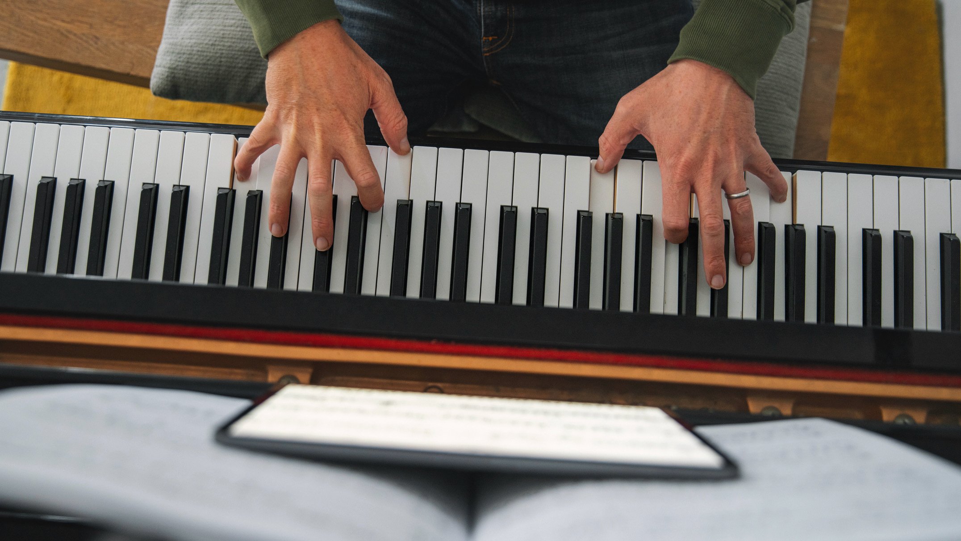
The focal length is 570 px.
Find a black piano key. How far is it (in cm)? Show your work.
Location: (460, 252)
Edge pixels: (457, 301), (463, 203)
Apparent size = sqrt((463 - 457)**2 + (301 - 203)**2) = 98 px
True size ~ 8.9 cm
Distance = focal length * true size / apparent size = 570 * 8.9 / 98 = 51.8 cm
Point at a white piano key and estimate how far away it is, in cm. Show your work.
Location: (447, 211)
Edge pixels: (443, 300), (451, 148)
Apparent size = sqrt((451 - 443)**2 + (300 - 148)**2) = 152 px
True size ~ 14.3 cm
Distance = focal length * true size / apparent size = 570 * 14.3 / 152 = 53.6 cm
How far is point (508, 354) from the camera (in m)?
0.491
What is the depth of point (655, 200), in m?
0.536
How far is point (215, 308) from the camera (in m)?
0.487
